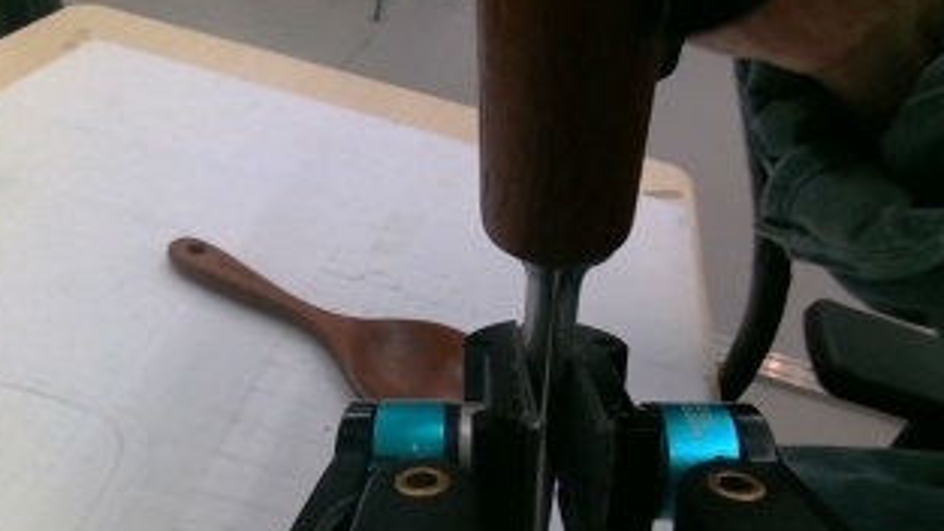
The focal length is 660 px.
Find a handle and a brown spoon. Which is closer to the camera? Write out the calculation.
Handle: pixel (568, 37), depth ≈ 7.4 cm
Brown spoon: pixel (396, 354), depth ≈ 33.8 cm
Compare the depths: 7.4 < 33.8
Closer to the camera: handle
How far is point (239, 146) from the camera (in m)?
0.461
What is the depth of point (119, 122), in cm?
45.2
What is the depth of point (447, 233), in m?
0.440
